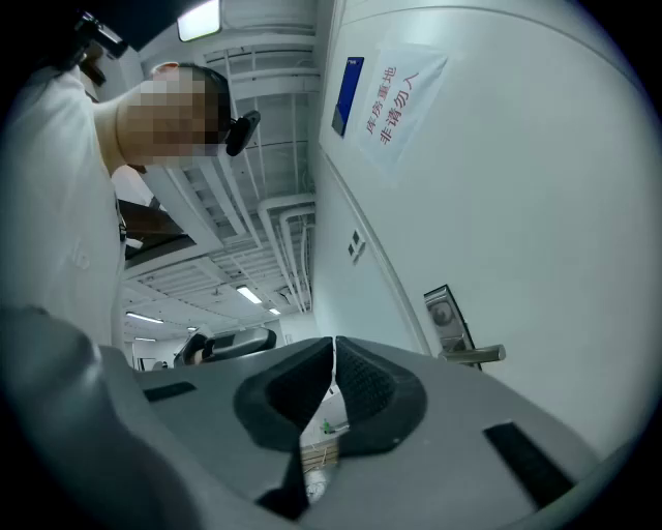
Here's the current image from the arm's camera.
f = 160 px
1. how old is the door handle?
can't tell from a photo
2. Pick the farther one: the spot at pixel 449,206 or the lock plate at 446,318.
The lock plate at 446,318, it's more distant.
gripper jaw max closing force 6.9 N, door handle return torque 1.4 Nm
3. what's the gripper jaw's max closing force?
6.9 N
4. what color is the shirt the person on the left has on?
The shirt is white.
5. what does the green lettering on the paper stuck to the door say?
lettering's red, not green: 库房重地 非请勿入
